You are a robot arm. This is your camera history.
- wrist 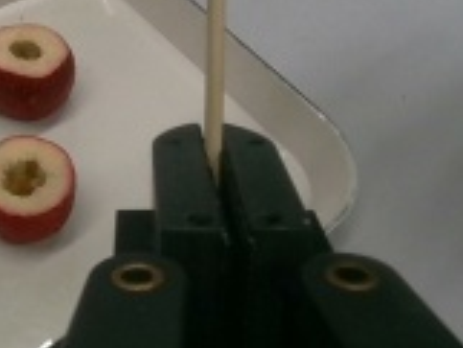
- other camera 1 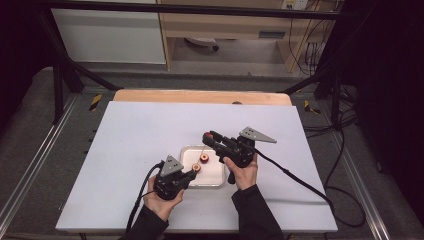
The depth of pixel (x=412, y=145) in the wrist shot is 0.24 m.
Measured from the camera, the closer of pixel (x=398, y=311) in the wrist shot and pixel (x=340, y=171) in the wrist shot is pixel (x=398, y=311) in the wrist shot.
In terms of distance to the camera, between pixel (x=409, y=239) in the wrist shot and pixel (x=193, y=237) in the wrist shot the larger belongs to pixel (x=409, y=239) in the wrist shot.
